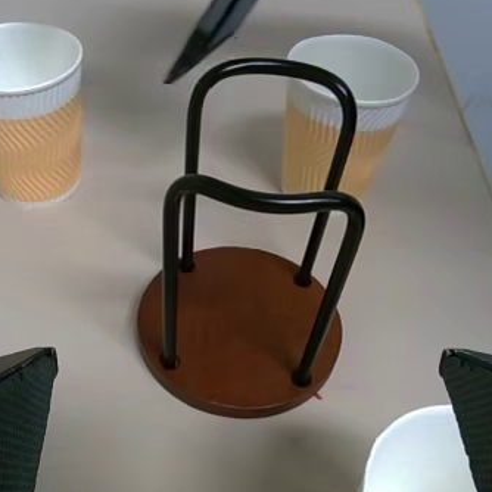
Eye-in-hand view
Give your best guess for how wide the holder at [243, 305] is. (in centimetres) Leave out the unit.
7.1
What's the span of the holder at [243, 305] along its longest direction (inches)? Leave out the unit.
6.0
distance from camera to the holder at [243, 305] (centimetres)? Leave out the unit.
30.4
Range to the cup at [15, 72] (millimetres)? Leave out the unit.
336
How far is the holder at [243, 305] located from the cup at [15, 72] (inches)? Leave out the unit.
7.5
